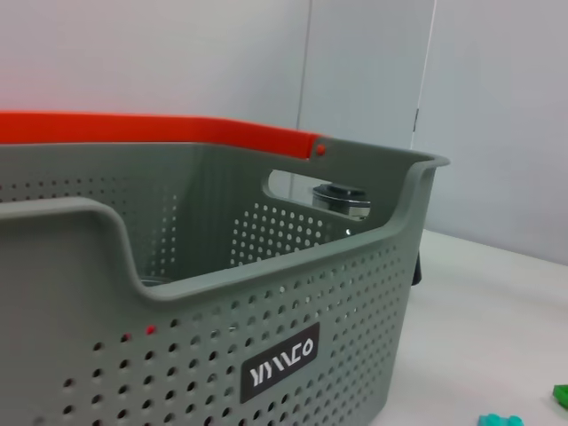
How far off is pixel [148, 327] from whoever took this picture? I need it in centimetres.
around 19.6 centimetres
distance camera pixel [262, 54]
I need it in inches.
around 22.9 inches
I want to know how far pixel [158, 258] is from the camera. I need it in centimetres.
around 50.3 centimetres
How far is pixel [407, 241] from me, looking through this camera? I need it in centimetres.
around 34.8 centimetres
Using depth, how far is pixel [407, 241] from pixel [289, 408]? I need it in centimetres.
around 13.3 centimetres
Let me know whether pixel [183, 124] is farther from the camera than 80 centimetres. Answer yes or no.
no
